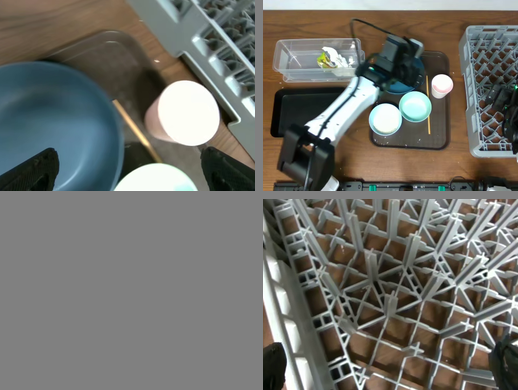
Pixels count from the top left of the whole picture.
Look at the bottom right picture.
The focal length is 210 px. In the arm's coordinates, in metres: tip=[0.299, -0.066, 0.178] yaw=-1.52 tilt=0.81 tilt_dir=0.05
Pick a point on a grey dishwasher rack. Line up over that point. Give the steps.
Grey dishwasher rack: at (393, 284)
Going straight down, the gripper lands at: (385, 365)
Offset right in the picture: about 0.011 m
Offset up in the picture: about 0.101 m
Picture right, in the arm's axes = (cos(yaw), sin(yaw)) = (cos(-1.52), sin(-1.52)) = (0.051, -0.999)
Picture up, in the arm's axes = (-sin(yaw), cos(yaw)) = (0.999, 0.051)
Move = offset right * picture right + offset up * picture up = 0.011 * (0.051, -0.999) + 0.101 * (0.999, 0.051) = (0.101, -0.006) m
Target = tip + move = (0.299, -0.066) + (0.101, -0.006) = (0.400, -0.072) m
Length of the move = sqrt(0.101^2 + (-0.006)^2) = 0.101 m
Already lined up (within 0.02 m)? 0.101 >= 0.02, so no
